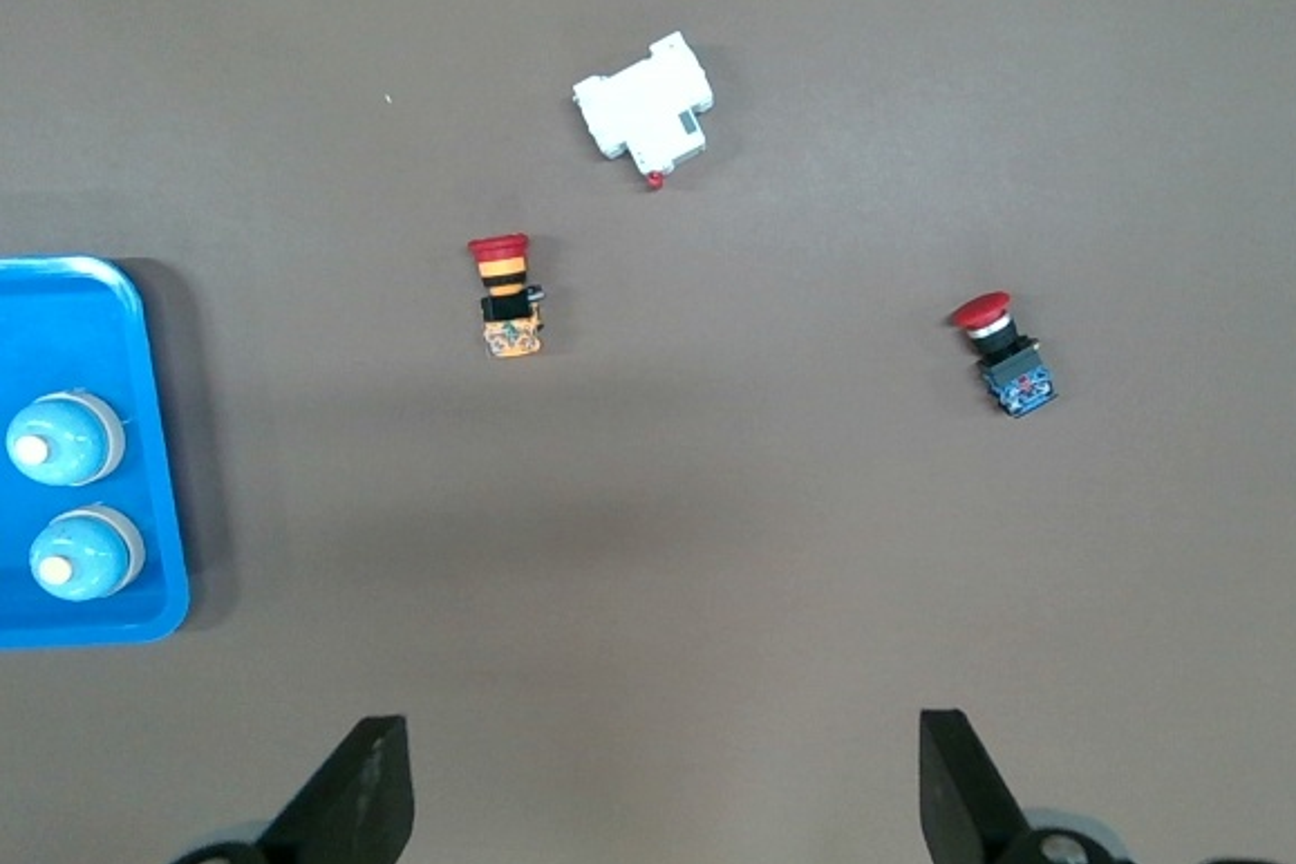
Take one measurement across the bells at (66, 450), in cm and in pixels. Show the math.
True span ≈ 6.2 cm
Opposite edges: (66, 392), (66, 486)
Apparent span = 486 - 392 = 94 px
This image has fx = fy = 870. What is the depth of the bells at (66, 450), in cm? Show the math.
Depth = focal length · true span / apparent span = 870 · 6.2 / 94 = 57.4 cm
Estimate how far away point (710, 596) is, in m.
0.62
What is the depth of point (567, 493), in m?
0.60
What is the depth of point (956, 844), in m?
0.12
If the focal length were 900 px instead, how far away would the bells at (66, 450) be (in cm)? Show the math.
Depth = focal length · true span / apparent span = 900 · 6.2 / 94 = 59.4 cm
